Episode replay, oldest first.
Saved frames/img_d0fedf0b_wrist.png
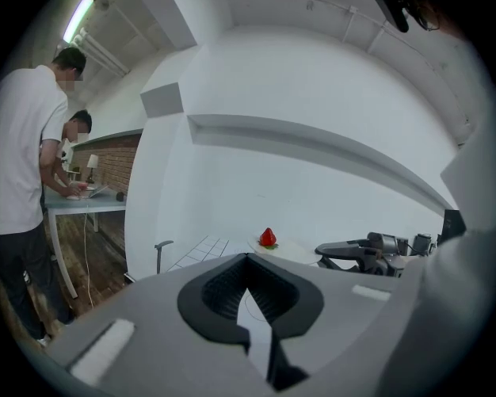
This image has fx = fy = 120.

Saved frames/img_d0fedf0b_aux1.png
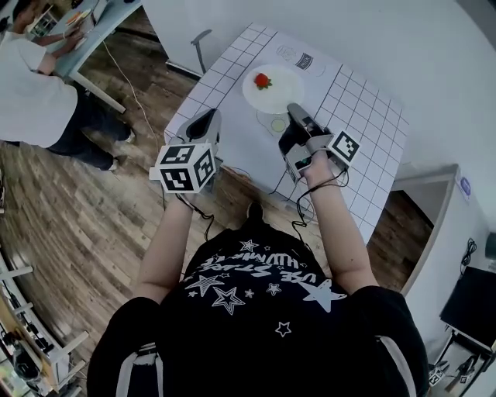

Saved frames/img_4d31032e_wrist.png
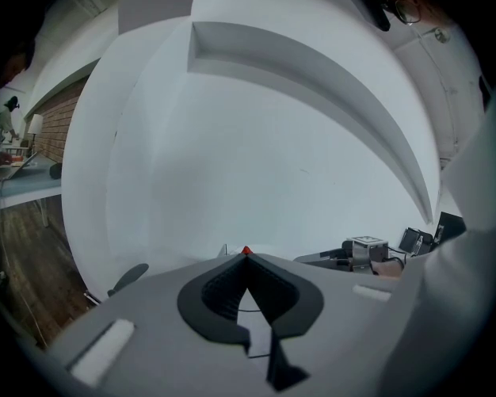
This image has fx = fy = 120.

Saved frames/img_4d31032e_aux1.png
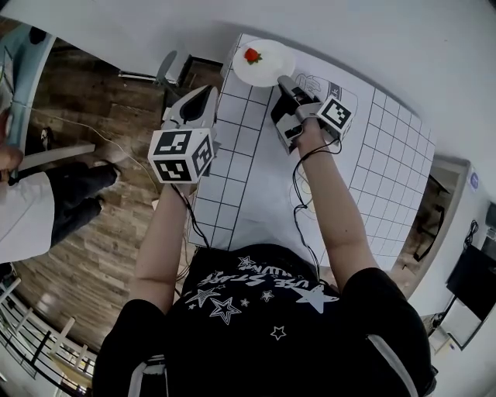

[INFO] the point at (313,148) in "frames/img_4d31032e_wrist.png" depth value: 0.42 m
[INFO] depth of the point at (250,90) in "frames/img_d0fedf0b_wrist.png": 0.58 m
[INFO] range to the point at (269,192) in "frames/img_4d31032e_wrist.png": 0.39 m
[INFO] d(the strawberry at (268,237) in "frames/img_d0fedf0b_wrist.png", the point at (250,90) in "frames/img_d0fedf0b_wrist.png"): 0.82 m
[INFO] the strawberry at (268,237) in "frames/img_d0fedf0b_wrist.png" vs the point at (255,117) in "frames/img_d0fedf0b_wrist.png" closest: The strawberry at (268,237) in "frames/img_d0fedf0b_wrist.png"
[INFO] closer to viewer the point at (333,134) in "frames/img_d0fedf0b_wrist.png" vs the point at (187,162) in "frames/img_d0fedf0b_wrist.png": The point at (333,134) in "frames/img_d0fedf0b_wrist.png"
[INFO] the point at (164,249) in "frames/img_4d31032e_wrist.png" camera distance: 0.33 m
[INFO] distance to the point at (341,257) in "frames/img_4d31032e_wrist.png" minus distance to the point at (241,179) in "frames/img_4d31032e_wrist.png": -0.20 m
